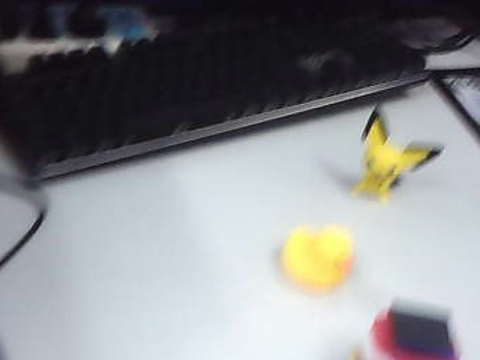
Operator: depth from camera for the yellow duck at 318,258
A rough figure will do.
Robot: Estimated at 0.44 meters.
Operator: How wide does the yellow duck at 318,258 measure? A rough figure will do.
Robot: Probably around 0.05 meters.
